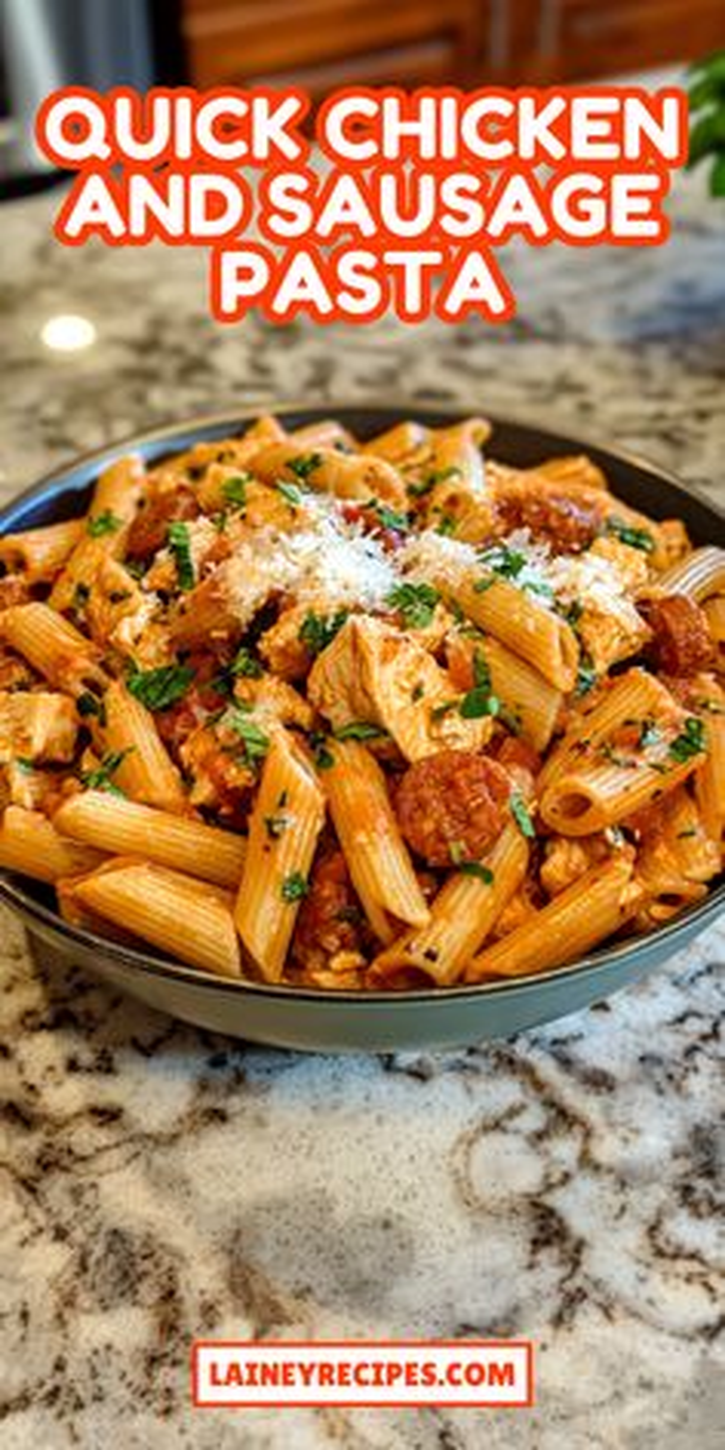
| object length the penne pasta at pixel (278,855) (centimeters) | 5 |
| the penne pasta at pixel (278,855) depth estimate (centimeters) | 49 |
